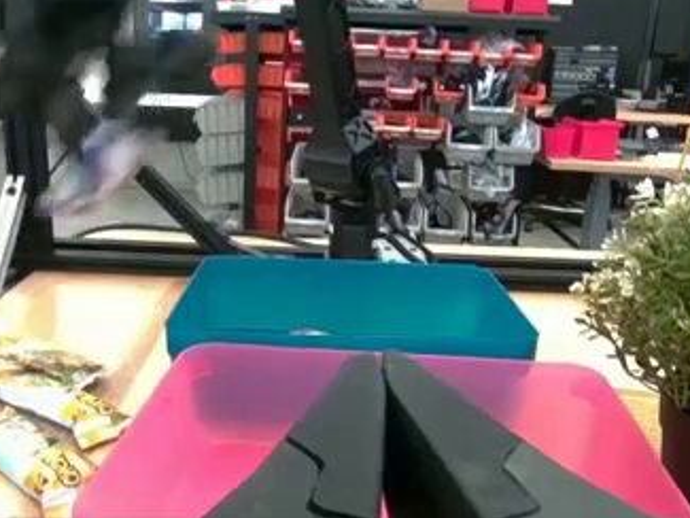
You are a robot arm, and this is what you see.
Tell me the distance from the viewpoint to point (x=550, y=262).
Roughly 843 mm.
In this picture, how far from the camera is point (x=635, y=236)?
Roughly 348 mm.
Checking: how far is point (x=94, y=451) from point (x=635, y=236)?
Roughly 341 mm.
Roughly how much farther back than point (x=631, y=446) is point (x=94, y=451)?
Roughly 77 mm.
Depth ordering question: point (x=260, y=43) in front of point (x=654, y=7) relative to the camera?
Yes.
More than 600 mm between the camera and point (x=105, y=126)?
No.
